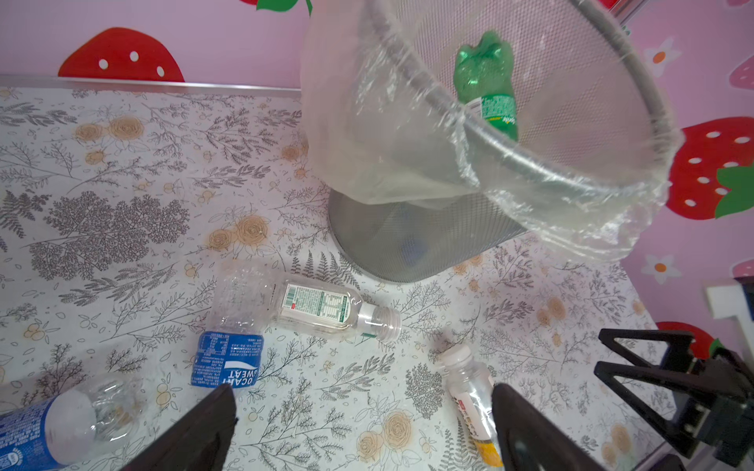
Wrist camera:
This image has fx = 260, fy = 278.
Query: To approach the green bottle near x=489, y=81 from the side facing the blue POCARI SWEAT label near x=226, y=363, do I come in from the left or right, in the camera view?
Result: left
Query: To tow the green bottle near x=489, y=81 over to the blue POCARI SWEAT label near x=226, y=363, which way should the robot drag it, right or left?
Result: left
